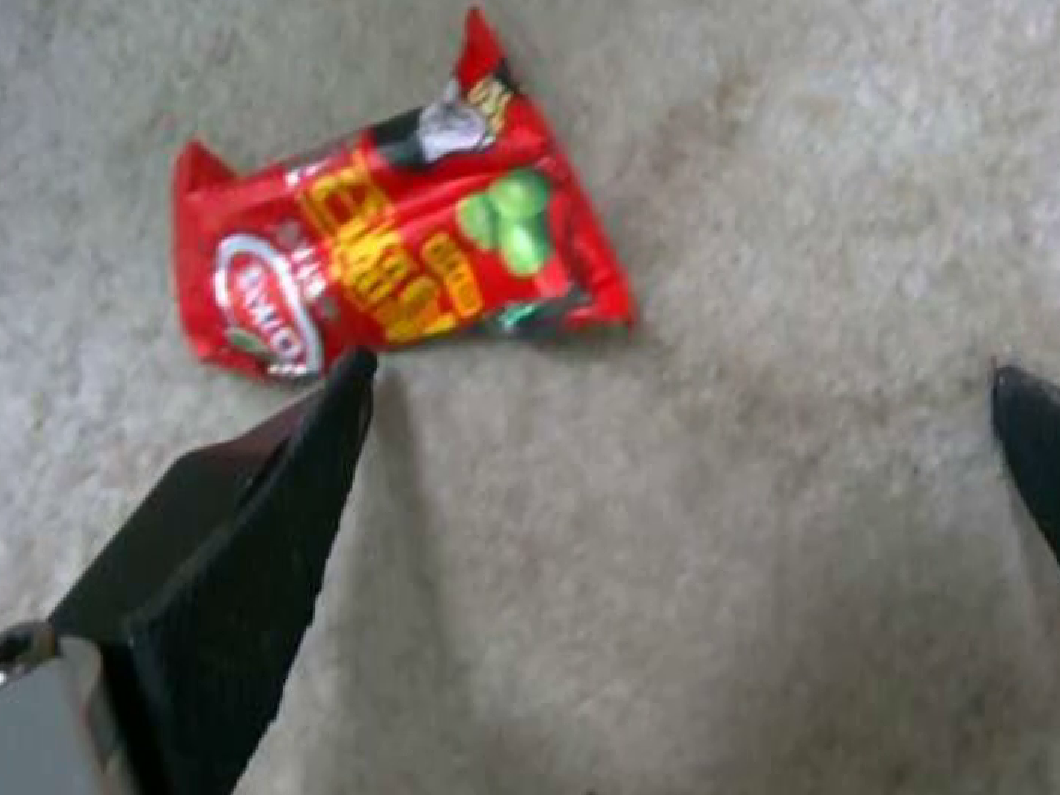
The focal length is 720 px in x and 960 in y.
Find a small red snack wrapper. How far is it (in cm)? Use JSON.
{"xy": [446, 220], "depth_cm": 12.7}
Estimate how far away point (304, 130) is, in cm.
14.8
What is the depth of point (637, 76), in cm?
14.4
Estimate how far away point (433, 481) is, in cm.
13.7
